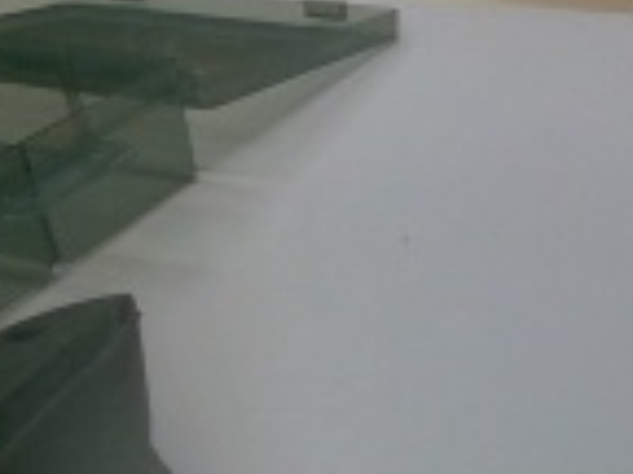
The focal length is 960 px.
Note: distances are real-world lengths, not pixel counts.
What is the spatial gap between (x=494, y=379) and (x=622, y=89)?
172 millimetres

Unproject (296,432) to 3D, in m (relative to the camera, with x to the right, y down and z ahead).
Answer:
(-0.004, 0.044, 0.218)

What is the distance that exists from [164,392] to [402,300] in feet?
0.208

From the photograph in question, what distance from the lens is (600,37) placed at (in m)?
0.399

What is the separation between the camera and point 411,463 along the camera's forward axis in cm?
20.3

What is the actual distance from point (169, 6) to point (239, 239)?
0.227m

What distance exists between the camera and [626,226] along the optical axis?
26.9 centimetres

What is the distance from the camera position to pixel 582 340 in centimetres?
22.7

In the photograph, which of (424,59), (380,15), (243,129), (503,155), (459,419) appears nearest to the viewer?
(459,419)

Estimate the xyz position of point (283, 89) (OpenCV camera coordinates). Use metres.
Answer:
(-0.011, -0.058, 0.389)

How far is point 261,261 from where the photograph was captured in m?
0.282

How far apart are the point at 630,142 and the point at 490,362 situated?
0.125 m

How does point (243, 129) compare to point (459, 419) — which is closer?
point (459, 419)

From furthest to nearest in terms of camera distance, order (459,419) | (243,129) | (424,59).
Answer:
(424,59) > (243,129) > (459,419)

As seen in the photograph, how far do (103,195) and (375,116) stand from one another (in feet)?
0.354

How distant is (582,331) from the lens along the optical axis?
230mm

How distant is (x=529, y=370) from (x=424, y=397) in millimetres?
26

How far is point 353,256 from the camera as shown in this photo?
0.276 meters

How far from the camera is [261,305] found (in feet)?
0.863

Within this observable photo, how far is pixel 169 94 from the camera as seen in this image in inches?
12.26

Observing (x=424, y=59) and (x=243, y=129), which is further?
(x=424, y=59)

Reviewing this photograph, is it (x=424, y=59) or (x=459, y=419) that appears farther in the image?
(x=424, y=59)

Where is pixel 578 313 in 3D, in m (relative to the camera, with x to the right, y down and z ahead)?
(0.067, 0.020, 0.236)
